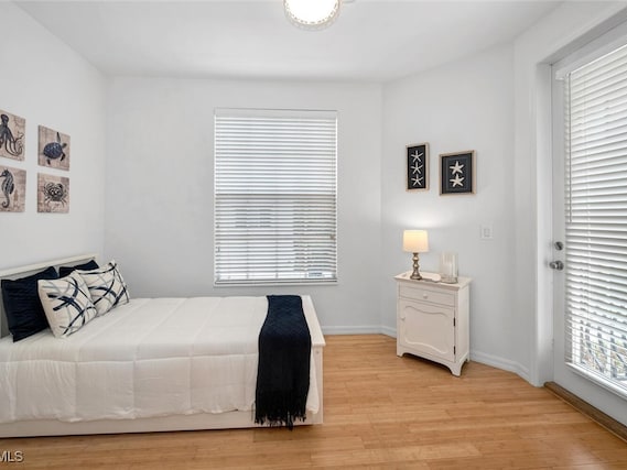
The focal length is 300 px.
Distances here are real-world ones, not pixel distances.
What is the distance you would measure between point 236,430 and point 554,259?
2592 millimetres

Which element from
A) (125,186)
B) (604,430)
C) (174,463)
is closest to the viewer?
(174,463)

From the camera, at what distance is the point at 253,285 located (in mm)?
3226

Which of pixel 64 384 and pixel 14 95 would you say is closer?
pixel 64 384

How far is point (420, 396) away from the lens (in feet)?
7.31

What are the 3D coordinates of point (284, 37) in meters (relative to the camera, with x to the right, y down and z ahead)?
(-0.24, -1.61, 2.44)

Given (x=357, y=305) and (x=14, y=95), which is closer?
(x=14, y=95)

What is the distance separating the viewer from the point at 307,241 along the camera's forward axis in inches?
131

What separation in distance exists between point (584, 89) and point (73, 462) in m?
3.89

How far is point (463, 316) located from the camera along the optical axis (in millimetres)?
2642

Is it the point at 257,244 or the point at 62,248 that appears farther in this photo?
the point at 257,244

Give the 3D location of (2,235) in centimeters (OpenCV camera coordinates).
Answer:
(-209, 0, 191)

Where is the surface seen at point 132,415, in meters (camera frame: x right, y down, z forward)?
(-1.06, 1.06, 1.71)

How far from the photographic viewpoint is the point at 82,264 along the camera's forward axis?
2587 millimetres

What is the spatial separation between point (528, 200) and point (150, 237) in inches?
138

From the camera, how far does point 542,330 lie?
239cm

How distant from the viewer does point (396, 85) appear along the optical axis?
10.7 feet

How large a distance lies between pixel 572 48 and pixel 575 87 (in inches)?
10.1

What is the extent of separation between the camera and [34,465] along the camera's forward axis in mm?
1520

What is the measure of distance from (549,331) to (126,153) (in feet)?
13.7

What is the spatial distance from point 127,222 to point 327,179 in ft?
7.17

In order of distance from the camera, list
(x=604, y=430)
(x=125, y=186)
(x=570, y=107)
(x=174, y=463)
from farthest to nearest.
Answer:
(x=125, y=186) > (x=570, y=107) > (x=604, y=430) > (x=174, y=463)

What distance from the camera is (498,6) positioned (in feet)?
7.14
